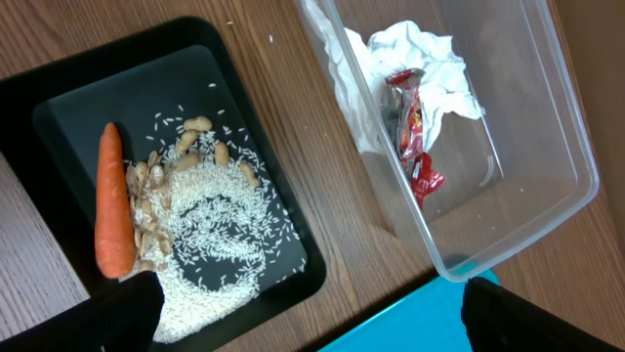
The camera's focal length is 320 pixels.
Counting only the direction the gripper points, the black tray @ <53, 174> is ahead of the jaw tips by 0.175 metres.
The carrot @ <115, 249> sits 0.243 metres from the gripper's fingertips.
The lateral correction needed for the black tray @ <53, 174> is to the left.
